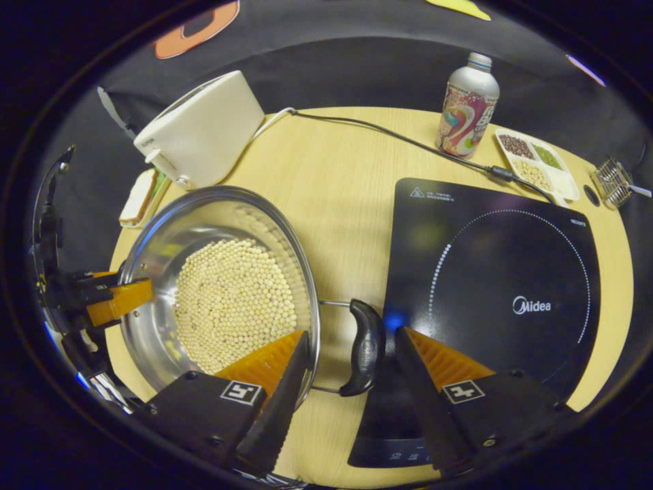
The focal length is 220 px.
Q: How far into the scene is the spot at 464,177, counting from the camera, in m? Round it. Just the number.
A: 0.25
Q: Estimate how far from the lens the spot at 374,288 is. In m, please. Round it. Just the number.
A: 0.21
Q: i need the depth for the spot at 284,326
In m, please. Round it. Just the number.
A: 0.19
Q: Camera distance of the spot at 377,408, in m? Round it. Just the number.
A: 0.12
